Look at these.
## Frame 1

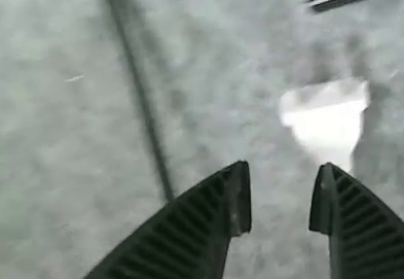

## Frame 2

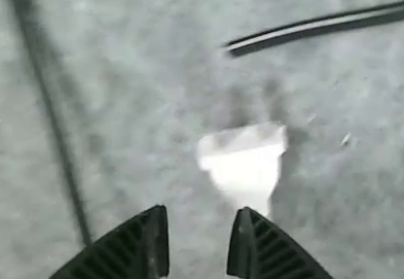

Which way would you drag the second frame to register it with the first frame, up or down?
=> Up
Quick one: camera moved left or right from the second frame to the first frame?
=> Left
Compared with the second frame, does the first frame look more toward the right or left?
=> Left
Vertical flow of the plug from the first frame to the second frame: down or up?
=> Down
